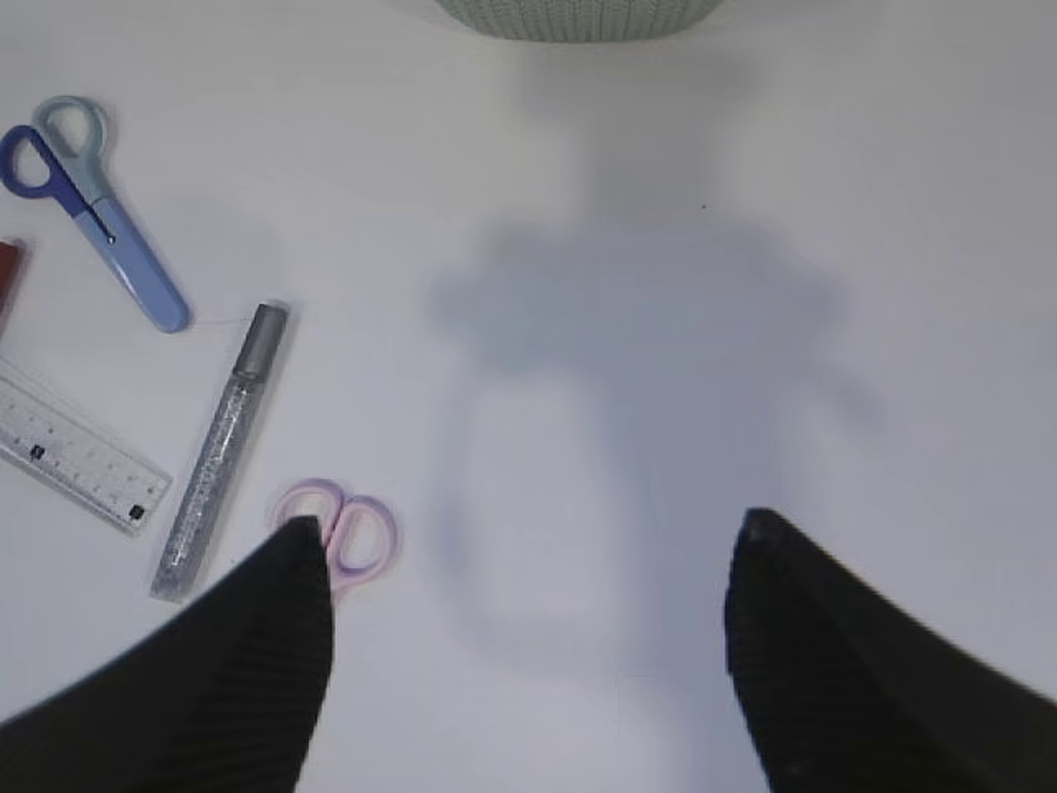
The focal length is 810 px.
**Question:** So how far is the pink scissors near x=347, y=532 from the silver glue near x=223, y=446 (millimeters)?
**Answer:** Roughly 63 mm.

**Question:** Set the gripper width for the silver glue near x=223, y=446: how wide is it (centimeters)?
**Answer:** Best guess: 1.7 cm.

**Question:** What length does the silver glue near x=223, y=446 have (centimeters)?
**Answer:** I make the silver glue near x=223, y=446 about 13.2 cm.

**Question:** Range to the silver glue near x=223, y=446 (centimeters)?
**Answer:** I'd say 34.4 cm.

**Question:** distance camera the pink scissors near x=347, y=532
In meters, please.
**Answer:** 0.345 m or so.

